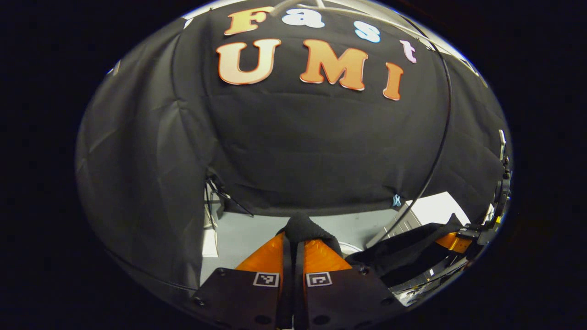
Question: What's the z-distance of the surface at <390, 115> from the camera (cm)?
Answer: 77 centimeters

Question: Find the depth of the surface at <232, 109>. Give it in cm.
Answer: 71 centimeters

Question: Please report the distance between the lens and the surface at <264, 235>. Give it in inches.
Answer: 40 inches

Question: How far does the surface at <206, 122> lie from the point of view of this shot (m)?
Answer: 0.76 meters

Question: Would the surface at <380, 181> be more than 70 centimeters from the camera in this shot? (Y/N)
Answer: Y

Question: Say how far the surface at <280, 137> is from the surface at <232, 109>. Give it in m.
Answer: 0.34 meters

